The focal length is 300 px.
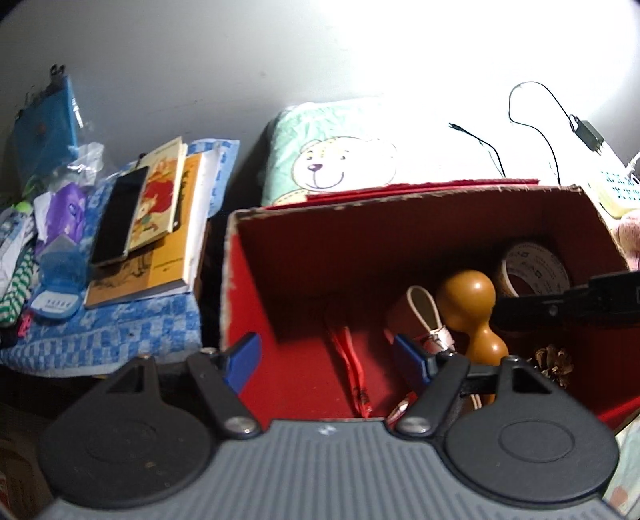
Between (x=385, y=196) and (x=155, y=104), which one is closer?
(x=385, y=196)

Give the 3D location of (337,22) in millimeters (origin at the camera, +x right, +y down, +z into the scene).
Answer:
(13, -410, 378)

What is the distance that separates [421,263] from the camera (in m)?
0.257

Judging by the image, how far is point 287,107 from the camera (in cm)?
51.4

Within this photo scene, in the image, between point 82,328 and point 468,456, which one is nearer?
point 468,456

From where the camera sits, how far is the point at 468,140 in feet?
1.405

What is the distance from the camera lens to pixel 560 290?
0.229 m

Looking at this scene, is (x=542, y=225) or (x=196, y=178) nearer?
(x=542, y=225)

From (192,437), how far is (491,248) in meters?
0.276

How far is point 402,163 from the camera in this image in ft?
1.309

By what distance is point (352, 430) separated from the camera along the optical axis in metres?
0.060

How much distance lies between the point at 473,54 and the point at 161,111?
0.628 meters

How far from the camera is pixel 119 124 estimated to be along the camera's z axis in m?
0.467

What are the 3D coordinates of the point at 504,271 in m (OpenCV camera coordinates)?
(0.151, 0.005, 0.226)

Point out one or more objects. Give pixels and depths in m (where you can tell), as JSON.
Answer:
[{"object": "phone", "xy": [118, 216], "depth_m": 0.342}, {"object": "red cardboard box", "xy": [256, 288]}, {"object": "black cable", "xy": [535, 127]}, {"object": "pine cone", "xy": [553, 360], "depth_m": 0.196}, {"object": "bear-print pillow", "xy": [340, 159], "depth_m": 0.409}]

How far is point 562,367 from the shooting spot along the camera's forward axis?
191mm

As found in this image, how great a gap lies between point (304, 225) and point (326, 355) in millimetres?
125

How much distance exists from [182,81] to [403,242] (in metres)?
0.518
